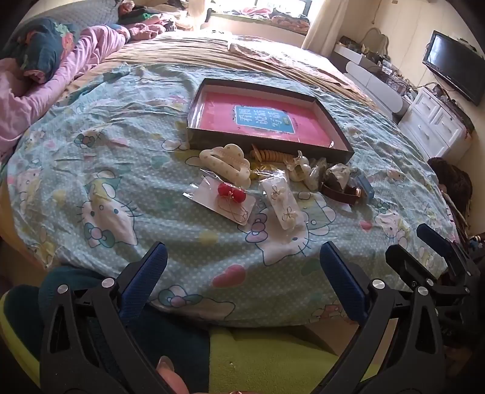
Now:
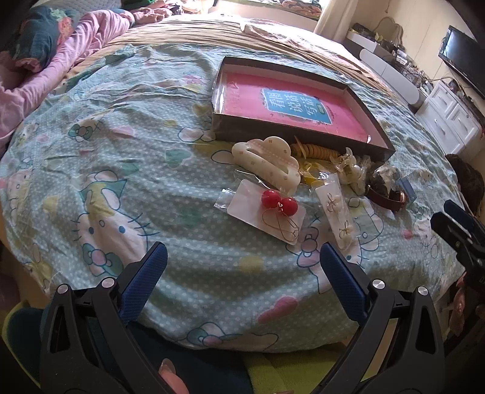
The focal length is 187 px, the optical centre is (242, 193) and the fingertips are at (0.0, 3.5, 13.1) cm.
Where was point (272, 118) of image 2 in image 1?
[238, 130]
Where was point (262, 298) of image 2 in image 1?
[216, 266]
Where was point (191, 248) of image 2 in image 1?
[165, 225]
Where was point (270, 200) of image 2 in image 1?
[223, 190]
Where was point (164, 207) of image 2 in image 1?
[147, 196]
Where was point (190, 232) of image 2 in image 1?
[165, 214]
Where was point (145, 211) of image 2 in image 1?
[133, 199]
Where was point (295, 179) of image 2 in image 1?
[244, 175]
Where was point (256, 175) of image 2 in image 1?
[216, 173]
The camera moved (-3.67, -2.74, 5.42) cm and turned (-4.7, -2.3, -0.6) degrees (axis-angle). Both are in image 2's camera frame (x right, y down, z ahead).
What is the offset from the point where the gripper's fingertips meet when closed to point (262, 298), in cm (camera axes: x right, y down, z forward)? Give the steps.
Match in image 1: (216, 266)
Lens distortion: too large to triangulate
Depth ≈ 13.7 cm
Right of the camera ≈ 1.7 cm
Down from the camera ≈ 8.8 cm
Offset = (right, down, depth) - fingertips = (1.7, 8.8, 13.7) - (0.0, 3.5, 13.1) = (1.7, 5.3, 0.6) cm
Between the fingers? no
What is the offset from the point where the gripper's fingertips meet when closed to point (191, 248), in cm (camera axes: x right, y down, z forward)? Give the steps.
Match in image 1: (165, 225)
Lens distortion: small
Without the rotation = (165, 225) rotated by (4.7, 2.3, 0.6) degrees = (174, 208)
Parallax in y = 208 - 248 = -40 px
Pixels from centre = 208 - 193 = 15 px
Depth = (focal length * move down - pixels from centre * move ahead) / parallax = (187 * (-2.74) - 15 * 5.42) / (-40) = (-512.38 - 81.3) / (-40) = -593.68 / (-40) = 14.8 cm
Right of the camera ≈ -4.2 cm
Down from the camera ≈ 4.6 cm
Offset = (right, down, depth) - fingertips = (-4.2, 4.6, 14.8) - (0.0, 3.5, 13.1) = (-4.2, 1.1, 1.7) cm
Between the fingers? maybe
